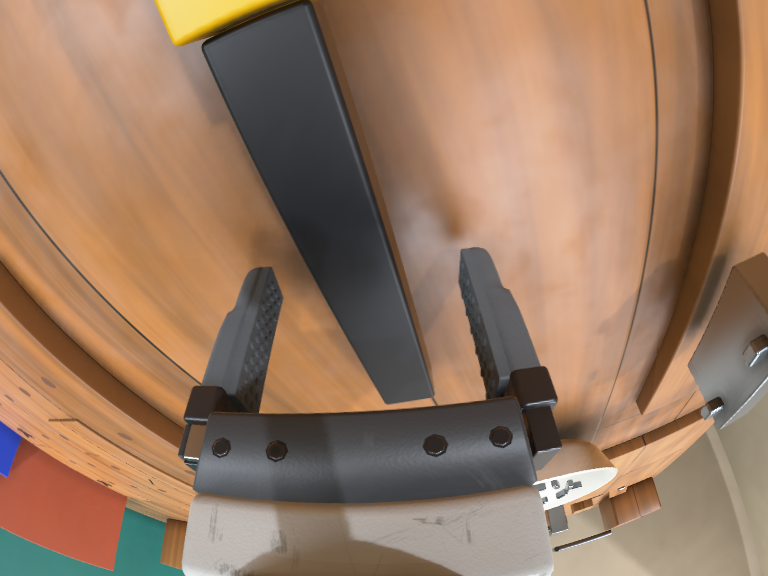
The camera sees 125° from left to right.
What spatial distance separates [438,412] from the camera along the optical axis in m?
0.067

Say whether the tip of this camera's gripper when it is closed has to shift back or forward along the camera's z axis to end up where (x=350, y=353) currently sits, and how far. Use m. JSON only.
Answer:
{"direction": "forward", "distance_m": 0.057}

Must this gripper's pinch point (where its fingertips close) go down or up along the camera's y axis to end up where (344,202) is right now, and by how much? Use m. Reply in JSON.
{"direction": "up", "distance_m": 0.018}

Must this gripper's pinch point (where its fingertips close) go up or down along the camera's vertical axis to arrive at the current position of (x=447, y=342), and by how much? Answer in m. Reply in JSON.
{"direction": "down", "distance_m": 0.034}

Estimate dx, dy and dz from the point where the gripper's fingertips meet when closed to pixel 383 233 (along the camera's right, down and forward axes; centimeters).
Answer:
(0.6, -1.1, -2.8)

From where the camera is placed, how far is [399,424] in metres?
0.066

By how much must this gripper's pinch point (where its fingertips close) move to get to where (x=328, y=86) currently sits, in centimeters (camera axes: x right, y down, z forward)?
(-0.6, -4.0, -6.0)

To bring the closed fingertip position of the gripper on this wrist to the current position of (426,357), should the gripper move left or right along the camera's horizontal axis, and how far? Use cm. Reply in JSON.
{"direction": "right", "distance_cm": 2.7}

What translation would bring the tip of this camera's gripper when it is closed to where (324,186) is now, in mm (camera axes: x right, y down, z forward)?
(-9, -22, -41)

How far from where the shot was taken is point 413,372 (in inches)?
6.28

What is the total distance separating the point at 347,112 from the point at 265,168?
2.6cm

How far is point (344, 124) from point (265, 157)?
22 mm

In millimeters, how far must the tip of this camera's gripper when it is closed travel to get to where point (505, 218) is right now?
59

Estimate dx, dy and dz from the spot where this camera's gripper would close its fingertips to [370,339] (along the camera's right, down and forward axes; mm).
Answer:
(1, 26, 9)

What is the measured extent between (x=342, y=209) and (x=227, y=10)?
0.196ft

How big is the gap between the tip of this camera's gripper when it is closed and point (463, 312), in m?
0.061

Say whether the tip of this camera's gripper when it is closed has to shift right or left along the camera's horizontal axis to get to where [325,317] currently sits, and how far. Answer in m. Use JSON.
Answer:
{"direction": "left", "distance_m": 0.022}

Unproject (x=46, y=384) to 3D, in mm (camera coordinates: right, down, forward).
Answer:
(-280, 80, 187)

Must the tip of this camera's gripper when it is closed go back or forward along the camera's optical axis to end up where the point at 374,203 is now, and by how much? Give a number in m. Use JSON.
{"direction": "back", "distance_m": 0.035}

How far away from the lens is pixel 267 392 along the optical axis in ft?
0.707
